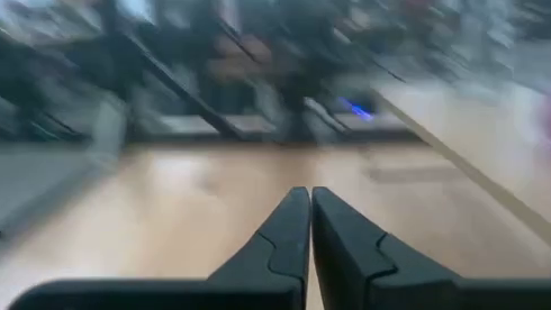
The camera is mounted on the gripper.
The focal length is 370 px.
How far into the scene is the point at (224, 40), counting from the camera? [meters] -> 0.710 meters or so.
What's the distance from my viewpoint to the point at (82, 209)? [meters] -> About 0.508 meters.
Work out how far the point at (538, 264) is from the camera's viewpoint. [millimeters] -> The point at (538, 264) sits about 375 millimeters away.
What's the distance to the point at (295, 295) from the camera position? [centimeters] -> Around 3.6 centimeters.
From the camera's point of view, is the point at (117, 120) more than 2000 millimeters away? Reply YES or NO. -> NO.
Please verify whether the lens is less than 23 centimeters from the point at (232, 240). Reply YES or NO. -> NO.
